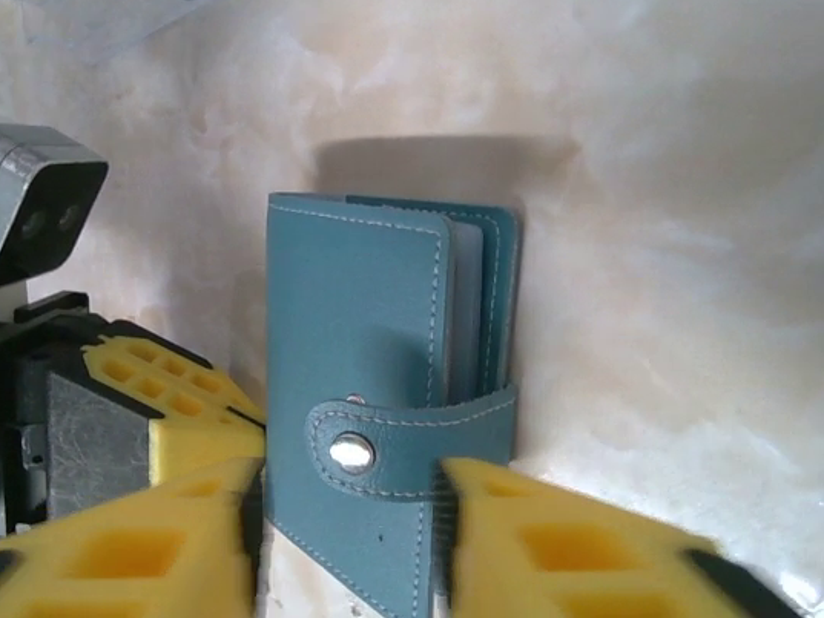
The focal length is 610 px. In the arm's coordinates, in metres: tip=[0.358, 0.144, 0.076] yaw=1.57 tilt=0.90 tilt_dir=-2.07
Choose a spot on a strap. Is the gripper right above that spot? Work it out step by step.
Strap: at (396, 440)
Going straight down, the gripper lands at: (562, 400)
Offset right in the picture ≈ -0.018 m
Offset up in the picture ≈ -0.004 m
Picture right, in the arm's axes = (cos(yaw), sin(yaw)) = (cos(1.57), sin(1.57)) = (0.001, 1.000)
Picture up, in the arm's axes = (-sin(yaw), cos(yaw)) = (-1.000, 0.001)
Move = offset right × picture right + offset up × picture up = -0.018 × (0.001, 1.000) + (-0.004) × (-1.000, 0.001) = (0.004, -0.018) m
Target = tip + move = (0.358, 0.144) + (0.004, -0.018) = (0.362, 0.126) m
Length of the move = √(0.004² + (-0.018)²) = 0.018 m
Lined up (within 0.02 m)? 0.018 < 0.02, so yes
